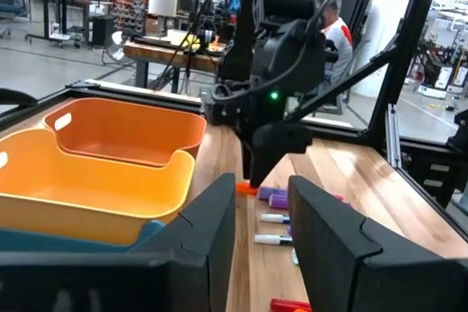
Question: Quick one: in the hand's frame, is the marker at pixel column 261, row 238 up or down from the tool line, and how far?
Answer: You'd move 20 cm down.

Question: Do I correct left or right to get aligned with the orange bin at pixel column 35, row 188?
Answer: It's left for the orange bin at pixel column 35, row 188.

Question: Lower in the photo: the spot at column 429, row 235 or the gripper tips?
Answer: In the photo, the spot at column 429, row 235 appears lower than the gripper tips.

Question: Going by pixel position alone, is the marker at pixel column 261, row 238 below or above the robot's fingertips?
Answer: In the picture, the marker at pixel column 261, row 238 is below the robot's fingertips.

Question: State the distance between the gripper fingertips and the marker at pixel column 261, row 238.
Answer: 31 cm from the fingertips.

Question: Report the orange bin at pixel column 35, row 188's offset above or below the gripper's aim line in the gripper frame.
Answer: It's 14 cm down.

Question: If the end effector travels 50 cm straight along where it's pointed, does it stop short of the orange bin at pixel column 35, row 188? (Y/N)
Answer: N

